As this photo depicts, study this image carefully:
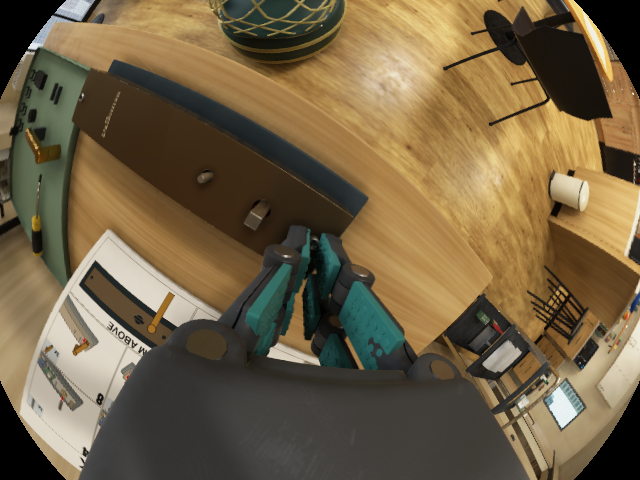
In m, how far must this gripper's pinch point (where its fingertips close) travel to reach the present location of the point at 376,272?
0.109

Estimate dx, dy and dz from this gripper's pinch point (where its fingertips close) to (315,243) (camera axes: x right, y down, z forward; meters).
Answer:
(0.006, -0.020, 0.008)

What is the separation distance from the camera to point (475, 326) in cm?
124.2

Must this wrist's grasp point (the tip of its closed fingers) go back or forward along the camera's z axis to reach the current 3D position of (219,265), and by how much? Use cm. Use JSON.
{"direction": "forward", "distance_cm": 7.3}

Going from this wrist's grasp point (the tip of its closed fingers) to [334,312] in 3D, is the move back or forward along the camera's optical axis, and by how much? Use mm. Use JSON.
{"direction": "back", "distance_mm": 36}

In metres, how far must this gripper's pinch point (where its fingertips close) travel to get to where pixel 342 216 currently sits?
0.045

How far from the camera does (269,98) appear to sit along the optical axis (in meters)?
0.144

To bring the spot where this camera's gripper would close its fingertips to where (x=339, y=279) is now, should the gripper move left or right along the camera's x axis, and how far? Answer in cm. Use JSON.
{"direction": "right", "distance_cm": 1.7}

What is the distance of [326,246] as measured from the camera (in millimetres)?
116

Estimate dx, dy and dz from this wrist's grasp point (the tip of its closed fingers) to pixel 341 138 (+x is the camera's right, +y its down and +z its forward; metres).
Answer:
(0.026, -0.107, 0.034)

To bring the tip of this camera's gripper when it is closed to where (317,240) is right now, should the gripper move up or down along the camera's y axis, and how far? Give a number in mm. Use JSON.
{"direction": "up", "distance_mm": 22}

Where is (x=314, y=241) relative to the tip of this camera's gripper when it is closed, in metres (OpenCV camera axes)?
(0.005, -0.021, 0.007)

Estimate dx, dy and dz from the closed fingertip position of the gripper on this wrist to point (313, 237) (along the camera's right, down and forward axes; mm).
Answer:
(4, -24, 7)

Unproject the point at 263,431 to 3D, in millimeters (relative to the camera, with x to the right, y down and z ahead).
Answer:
(-8, 26, 20)

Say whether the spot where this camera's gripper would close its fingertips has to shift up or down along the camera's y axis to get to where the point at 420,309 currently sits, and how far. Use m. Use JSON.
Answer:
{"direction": "down", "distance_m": 0.067}

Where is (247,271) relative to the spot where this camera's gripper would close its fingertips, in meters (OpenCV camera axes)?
(-0.065, 0.010, 0.077)

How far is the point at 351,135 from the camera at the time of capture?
16.0cm
